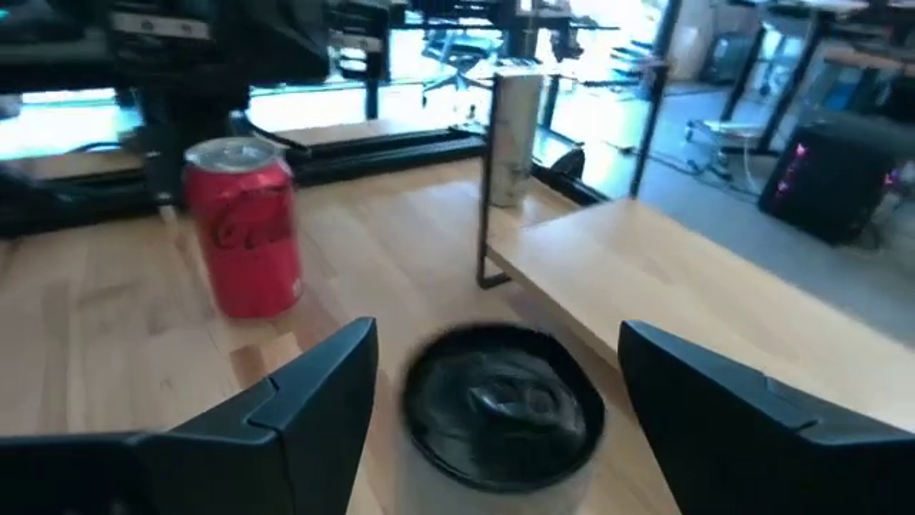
The sideways correction needed to align the end effector with the can at (239,193) is 15cm left.
Only counting the approach direction, the can at (239,193) is forward of the fingertip plane by 19cm.
